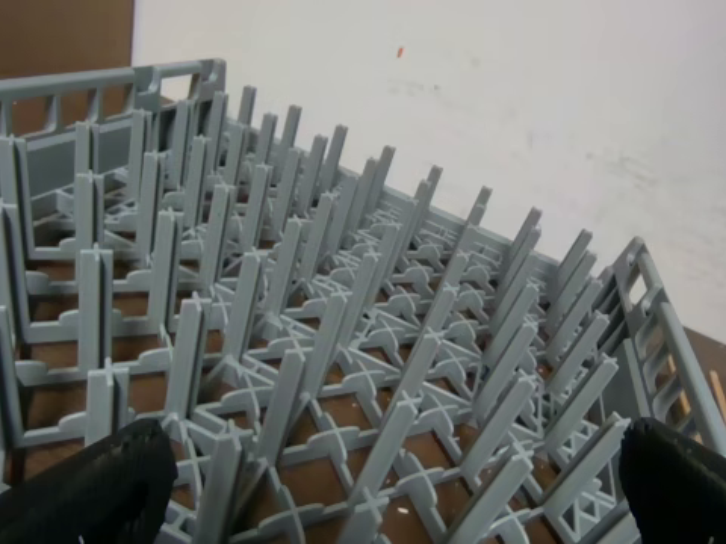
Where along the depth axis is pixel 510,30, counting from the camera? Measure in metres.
0.513 m, roughly.
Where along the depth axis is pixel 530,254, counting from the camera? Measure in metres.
0.482 m, roughly.
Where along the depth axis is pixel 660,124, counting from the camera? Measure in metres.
0.498 m, roughly.
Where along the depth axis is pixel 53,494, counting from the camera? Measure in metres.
0.071 m, roughly.
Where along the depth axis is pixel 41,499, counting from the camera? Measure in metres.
0.069 m, roughly.
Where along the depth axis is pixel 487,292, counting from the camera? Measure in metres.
0.475 m, roughly.
